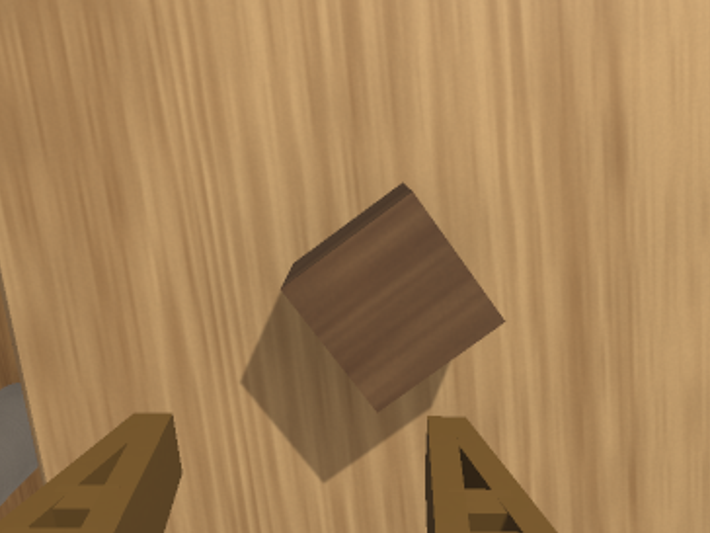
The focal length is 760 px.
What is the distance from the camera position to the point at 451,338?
14.1 cm

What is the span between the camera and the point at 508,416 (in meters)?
0.175

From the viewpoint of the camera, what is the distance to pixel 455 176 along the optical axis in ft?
0.545

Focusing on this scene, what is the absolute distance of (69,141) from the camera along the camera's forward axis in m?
0.165

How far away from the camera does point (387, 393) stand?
143 millimetres

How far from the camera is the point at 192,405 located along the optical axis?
6.88 inches

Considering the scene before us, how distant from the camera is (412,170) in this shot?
0.166 meters

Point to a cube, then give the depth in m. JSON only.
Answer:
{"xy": [391, 297], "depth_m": 0.140}
